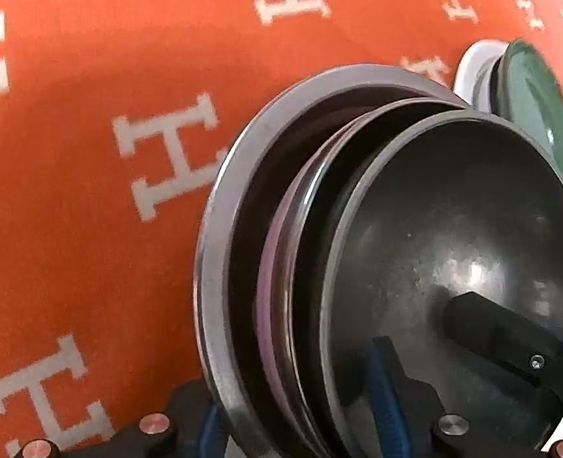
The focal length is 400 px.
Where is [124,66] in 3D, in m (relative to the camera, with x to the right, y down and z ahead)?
(-0.074, -0.076, 0.169)

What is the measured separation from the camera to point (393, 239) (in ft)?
0.448

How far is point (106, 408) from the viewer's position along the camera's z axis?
0.145m

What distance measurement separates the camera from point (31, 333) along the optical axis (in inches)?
5.39

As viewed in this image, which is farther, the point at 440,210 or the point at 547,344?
the point at 440,210

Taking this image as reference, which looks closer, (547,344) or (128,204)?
(547,344)

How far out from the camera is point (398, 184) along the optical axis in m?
0.133

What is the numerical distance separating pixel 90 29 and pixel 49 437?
0.186 metres

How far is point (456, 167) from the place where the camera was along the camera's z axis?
0.137 meters

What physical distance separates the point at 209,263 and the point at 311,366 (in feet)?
0.124

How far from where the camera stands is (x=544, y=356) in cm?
11.1

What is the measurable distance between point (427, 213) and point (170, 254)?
10.5 centimetres

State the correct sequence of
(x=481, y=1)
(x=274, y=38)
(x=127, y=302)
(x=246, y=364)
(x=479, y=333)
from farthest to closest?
(x=481, y=1) → (x=274, y=38) → (x=127, y=302) → (x=479, y=333) → (x=246, y=364)

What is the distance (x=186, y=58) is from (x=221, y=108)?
0.105 ft

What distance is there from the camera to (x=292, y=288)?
103mm

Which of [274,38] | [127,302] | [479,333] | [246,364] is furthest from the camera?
[274,38]

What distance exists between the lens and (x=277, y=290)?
10.4 centimetres

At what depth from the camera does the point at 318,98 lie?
12.6 cm

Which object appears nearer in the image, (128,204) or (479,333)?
(479,333)

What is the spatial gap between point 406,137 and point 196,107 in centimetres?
10.9

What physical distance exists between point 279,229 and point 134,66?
4.76 inches

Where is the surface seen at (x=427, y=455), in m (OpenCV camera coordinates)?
(0.030, 0.047, 0.070)

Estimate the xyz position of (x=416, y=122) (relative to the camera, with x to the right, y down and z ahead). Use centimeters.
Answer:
(4.4, -3.6, 12.5)
